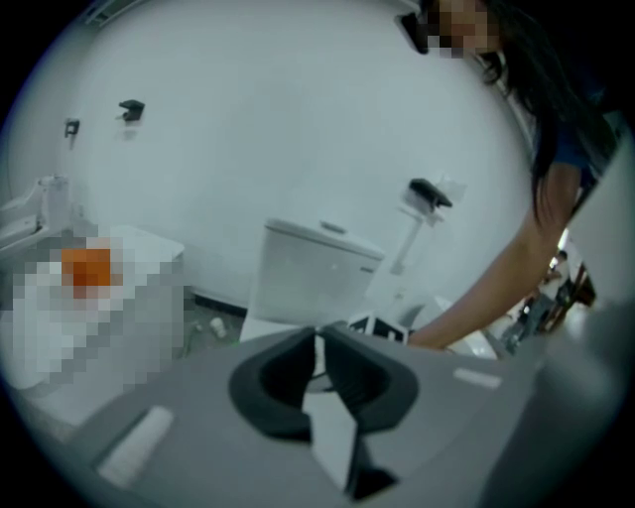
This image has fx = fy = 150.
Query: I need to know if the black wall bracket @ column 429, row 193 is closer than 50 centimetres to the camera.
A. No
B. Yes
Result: A.
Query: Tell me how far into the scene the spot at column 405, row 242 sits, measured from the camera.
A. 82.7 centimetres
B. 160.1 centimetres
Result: A.
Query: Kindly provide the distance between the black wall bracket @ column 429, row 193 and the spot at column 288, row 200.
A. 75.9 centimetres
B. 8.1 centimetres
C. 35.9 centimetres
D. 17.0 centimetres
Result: A.
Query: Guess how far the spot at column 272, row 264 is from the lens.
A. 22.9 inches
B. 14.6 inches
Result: B.
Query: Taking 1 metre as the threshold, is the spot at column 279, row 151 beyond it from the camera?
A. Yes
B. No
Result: B.
